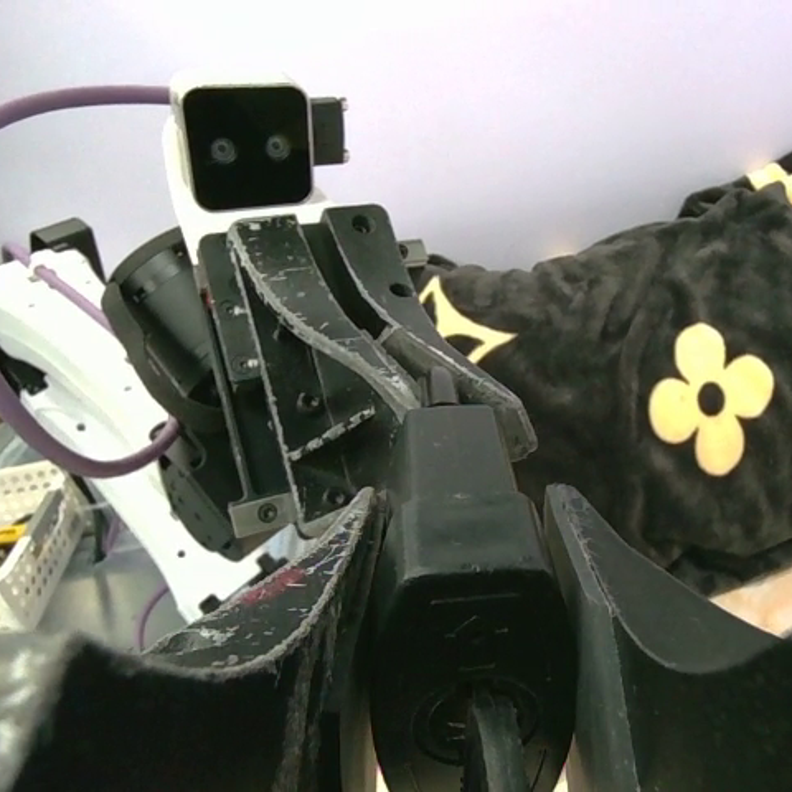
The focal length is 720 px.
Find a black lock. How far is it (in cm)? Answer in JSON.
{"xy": [472, 634], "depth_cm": 9.5}
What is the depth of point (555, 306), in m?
0.598
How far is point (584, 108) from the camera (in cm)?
66.3
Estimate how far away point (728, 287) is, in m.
0.582
